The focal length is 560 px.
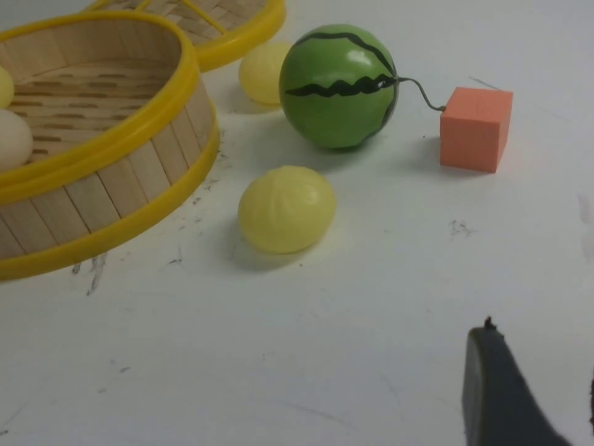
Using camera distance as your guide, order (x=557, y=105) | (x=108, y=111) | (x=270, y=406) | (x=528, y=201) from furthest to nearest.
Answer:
(x=108, y=111) → (x=557, y=105) → (x=528, y=201) → (x=270, y=406)

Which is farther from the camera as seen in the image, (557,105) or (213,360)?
(557,105)

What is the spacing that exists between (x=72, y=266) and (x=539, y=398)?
0.26m

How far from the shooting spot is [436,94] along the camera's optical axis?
1.334 feet

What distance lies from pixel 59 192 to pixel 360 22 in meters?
0.32

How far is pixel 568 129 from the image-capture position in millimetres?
349

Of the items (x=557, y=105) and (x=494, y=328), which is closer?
(x=494, y=328)

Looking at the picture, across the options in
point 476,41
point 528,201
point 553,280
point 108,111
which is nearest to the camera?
point 553,280

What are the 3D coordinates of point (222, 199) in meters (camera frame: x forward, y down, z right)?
(0.362, -0.015, -0.047)

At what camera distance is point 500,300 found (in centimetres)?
26.5

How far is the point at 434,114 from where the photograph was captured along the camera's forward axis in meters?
0.39

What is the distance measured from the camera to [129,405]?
0.26 m

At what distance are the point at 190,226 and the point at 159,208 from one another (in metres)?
0.02

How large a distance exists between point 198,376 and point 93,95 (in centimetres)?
26.0

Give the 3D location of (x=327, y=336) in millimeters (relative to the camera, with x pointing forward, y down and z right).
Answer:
(269, 54, 14)

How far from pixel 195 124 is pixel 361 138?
0.346 ft

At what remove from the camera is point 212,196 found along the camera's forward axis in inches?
14.40

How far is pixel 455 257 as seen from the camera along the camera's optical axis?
29.0cm

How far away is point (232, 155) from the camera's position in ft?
1.30

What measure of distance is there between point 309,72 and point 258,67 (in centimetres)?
9.7

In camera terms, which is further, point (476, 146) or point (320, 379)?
point (476, 146)

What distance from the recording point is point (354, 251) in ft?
1.00

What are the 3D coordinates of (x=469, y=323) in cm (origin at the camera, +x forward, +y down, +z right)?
(25.8, 4.7, 8.1)
